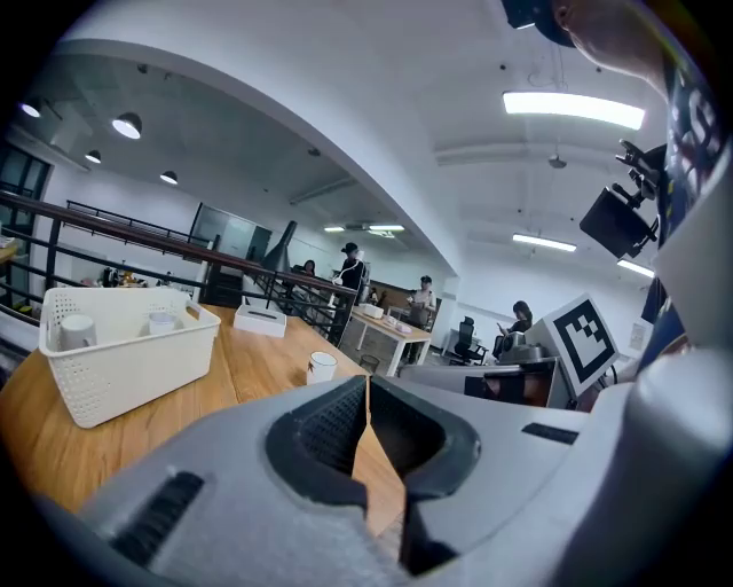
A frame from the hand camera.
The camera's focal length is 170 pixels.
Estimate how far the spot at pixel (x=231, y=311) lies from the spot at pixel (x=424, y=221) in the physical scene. 2.6m
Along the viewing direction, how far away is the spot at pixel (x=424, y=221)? 2.4m
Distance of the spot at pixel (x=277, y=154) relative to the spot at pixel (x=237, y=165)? 1.5m
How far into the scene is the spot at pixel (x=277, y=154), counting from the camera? 3.0m
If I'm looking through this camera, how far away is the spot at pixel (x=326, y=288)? 1.6m
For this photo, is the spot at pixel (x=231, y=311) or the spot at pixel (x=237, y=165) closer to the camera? the spot at pixel (x=231, y=311)
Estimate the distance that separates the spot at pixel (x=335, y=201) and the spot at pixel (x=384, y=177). 3.7m
